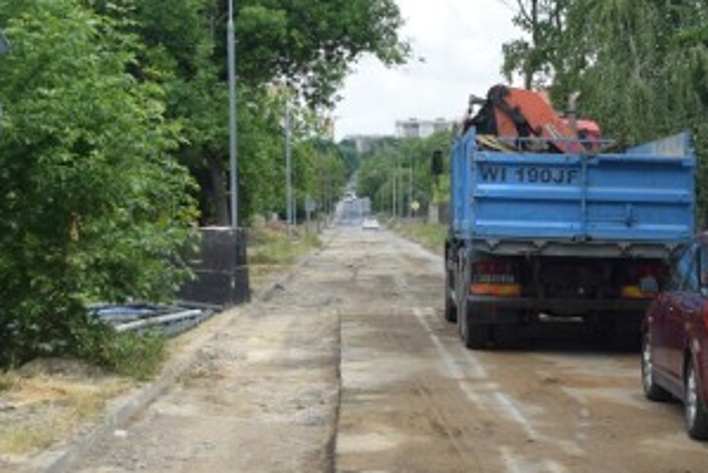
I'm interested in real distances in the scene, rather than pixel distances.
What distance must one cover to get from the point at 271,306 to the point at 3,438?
16343 millimetres

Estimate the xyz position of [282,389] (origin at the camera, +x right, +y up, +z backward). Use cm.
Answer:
(-72, -156, -1396)

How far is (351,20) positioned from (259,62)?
273cm

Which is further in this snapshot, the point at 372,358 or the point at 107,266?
the point at 372,358

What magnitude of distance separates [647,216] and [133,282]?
21.1 feet

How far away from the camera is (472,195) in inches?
641

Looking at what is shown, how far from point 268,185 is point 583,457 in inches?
1652

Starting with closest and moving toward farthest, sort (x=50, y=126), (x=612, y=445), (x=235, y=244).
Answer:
(x=612, y=445), (x=50, y=126), (x=235, y=244)

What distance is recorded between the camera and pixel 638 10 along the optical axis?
1005 inches

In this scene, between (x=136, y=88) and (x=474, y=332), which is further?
(x=474, y=332)

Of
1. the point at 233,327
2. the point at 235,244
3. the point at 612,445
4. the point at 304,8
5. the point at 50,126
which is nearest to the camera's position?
the point at 612,445

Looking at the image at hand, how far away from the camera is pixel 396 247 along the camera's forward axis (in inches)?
2743

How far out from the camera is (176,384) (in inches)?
546

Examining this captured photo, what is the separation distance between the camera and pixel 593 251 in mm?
16017

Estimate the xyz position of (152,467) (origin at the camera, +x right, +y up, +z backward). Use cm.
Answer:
(-141, -162, -967)

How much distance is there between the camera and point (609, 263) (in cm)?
1650

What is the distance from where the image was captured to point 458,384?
1381cm

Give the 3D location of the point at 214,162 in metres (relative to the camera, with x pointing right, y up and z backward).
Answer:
(-3.88, 2.09, -37.84)

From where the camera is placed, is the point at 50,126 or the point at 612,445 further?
the point at 50,126

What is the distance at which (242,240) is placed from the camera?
2474cm

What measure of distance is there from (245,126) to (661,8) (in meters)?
14.0

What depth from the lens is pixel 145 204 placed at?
13091 mm

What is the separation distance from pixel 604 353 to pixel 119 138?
292 inches
